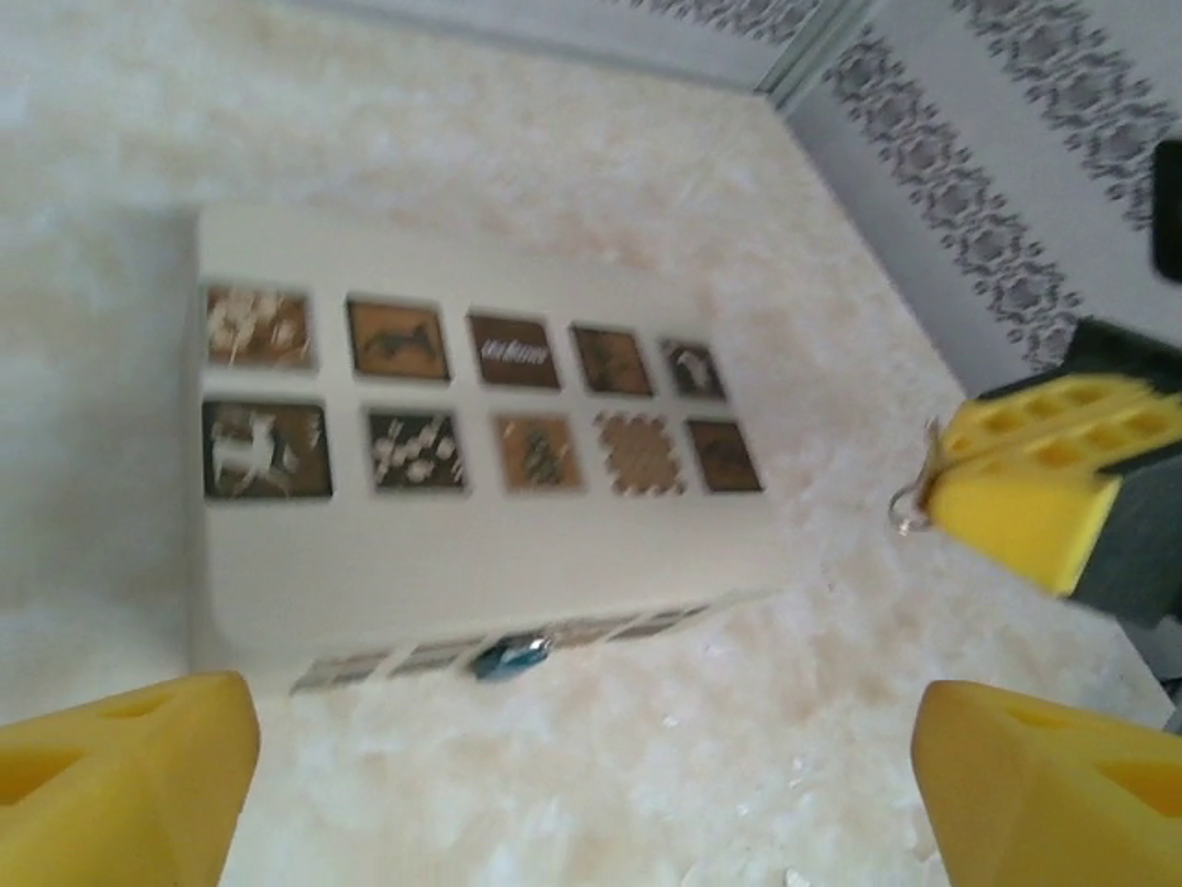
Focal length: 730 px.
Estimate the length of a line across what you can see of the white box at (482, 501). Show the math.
True size: about 18.5 cm
Endpoints: (477, 250), (486, 671)
Size in pixels = sqrt((486 - 477)^2 + (671 - 250)^2) = 421 px
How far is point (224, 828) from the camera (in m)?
0.088
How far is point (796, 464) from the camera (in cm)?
51.3
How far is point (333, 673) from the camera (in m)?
0.266
